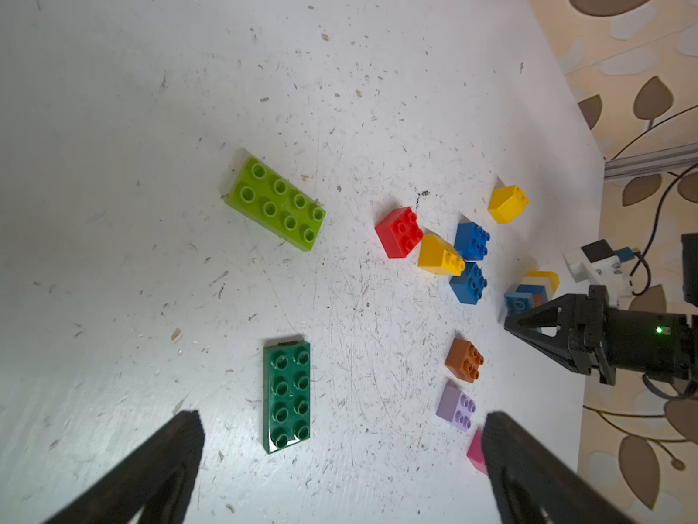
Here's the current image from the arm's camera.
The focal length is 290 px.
<question>depth check: pixel (619, 41) vs pixel (92, 369), which is farther</question>
<answer>pixel (619, 41)</answer>
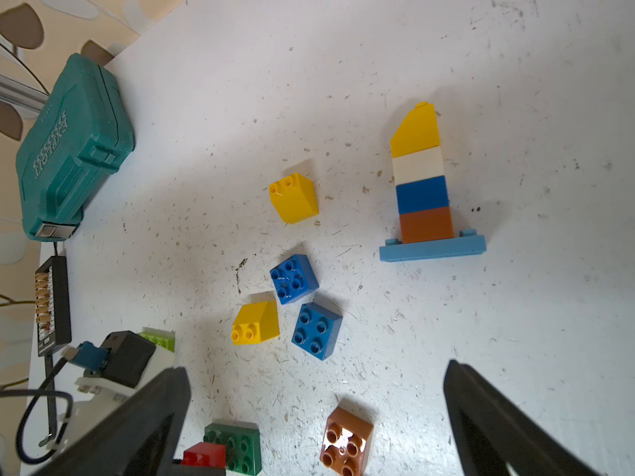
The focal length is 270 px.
<question>depth check: pixel (506, 361) vs pixel (228, 19), which is farther</question>
<answer>pixel (228, 19)</answer>
